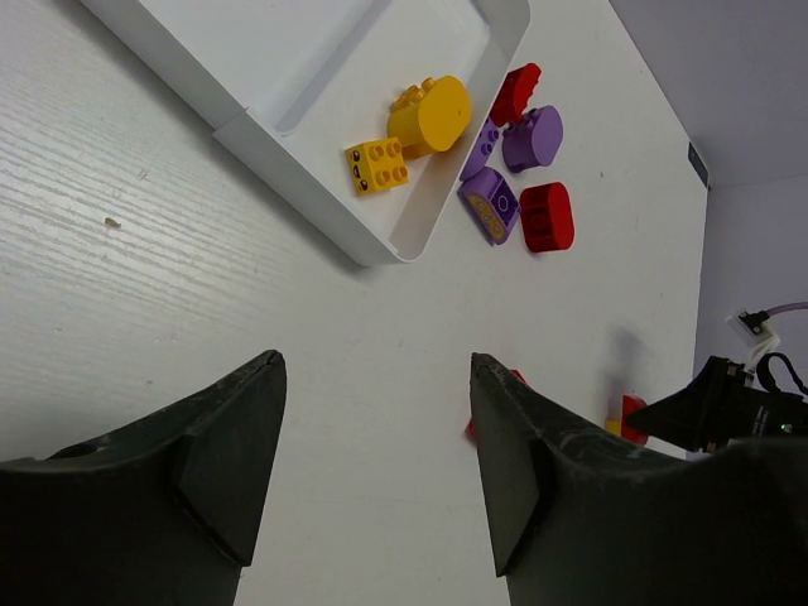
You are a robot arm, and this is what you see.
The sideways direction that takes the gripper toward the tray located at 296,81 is left.
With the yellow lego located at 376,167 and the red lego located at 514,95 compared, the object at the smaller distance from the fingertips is the yellow lego.
